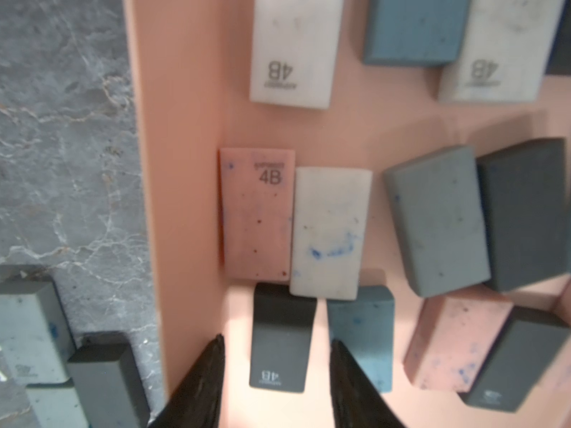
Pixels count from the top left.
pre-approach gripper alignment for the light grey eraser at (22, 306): 0.11 meters to the left, 0.01 meters up
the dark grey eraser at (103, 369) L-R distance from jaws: 0.08 meters to the left
